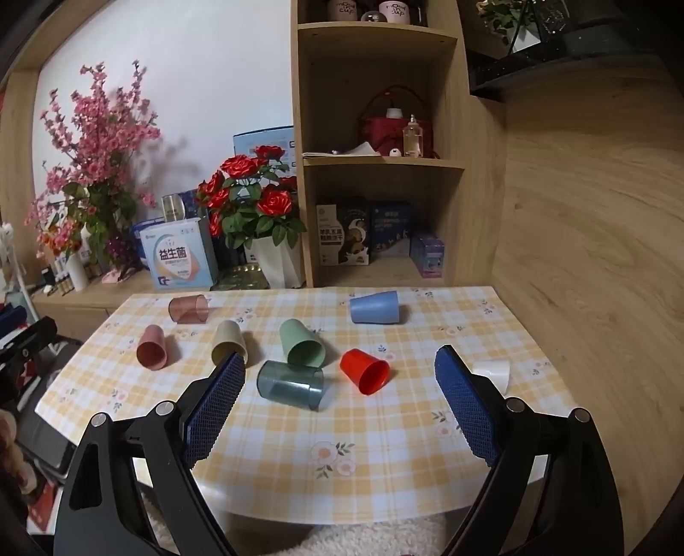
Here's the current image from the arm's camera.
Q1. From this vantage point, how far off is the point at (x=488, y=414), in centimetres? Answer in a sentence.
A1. From the viewpoint of this photo, the point at (x=488, y=414) is 6.6 cm away.

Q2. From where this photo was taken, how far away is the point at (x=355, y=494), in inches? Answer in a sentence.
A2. The estimated depth of the point at (x=355, y=494) from the camera is 10.2 in.

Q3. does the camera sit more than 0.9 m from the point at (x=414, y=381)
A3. No.

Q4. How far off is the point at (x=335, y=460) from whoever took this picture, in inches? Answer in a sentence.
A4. In camera coordinates, the point at (x=335, y=460) has a depth of 12.1 in.

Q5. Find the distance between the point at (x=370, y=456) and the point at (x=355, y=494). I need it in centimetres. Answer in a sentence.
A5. As the crow flies, the point at (x=370, y=456) to the point at (x=355, y=494) is 6.3 cm.

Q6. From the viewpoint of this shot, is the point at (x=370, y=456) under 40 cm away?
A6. Yes.

